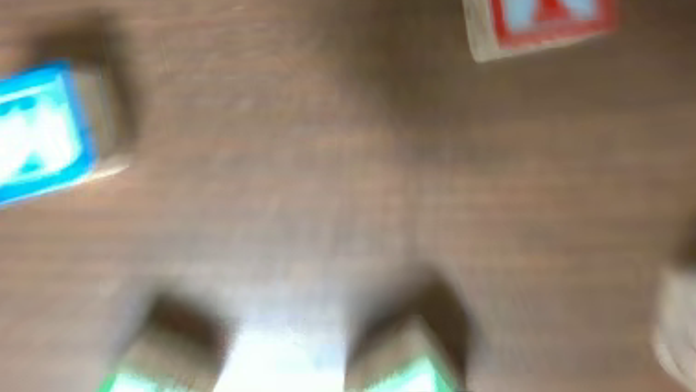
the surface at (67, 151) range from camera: 158 mm
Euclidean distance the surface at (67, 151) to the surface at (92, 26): 48 mm
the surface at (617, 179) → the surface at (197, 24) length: 137 mm
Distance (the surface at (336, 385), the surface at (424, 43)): 113 mm
